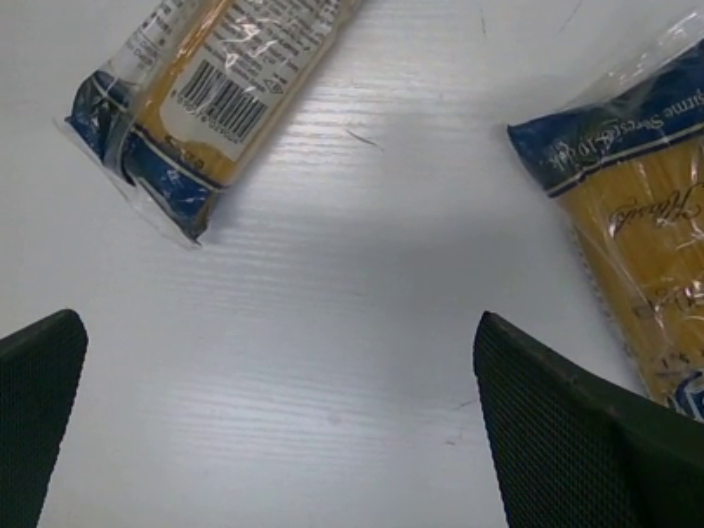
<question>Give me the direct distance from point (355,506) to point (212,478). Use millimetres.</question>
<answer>Estimated: 70 mm.</answer>
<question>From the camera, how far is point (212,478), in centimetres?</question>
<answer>Estimated at 32.8 cm.</answer>
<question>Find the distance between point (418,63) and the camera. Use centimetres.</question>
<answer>Looks like 28.8 cm.</answer>
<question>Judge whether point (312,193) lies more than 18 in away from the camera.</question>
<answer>no</answer>
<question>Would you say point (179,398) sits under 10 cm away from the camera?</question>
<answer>no</answer>
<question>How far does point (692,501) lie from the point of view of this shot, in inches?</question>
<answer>It's 2.6 in away.</answer>
